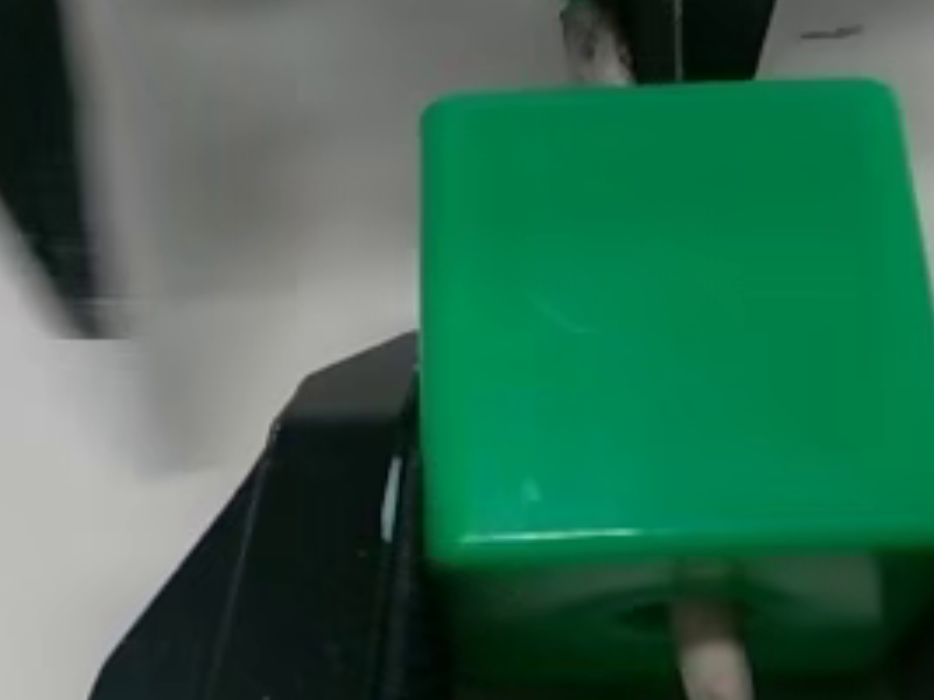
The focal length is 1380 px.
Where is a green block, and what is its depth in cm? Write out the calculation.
Position in the image: (680, 327)
Edge pixels: (680, 89), (698, 589)
Span in pixels = √((698 − 680)² + (589 − 89)²) = 500 px
True span ≈ 2.8 cm
Distance from the camera = focal length × true span / span in pixels = 1380 × 2.8 / 500 = 7.7 cm
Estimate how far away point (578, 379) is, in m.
0.072
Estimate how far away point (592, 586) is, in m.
0.072
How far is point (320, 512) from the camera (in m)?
0.071
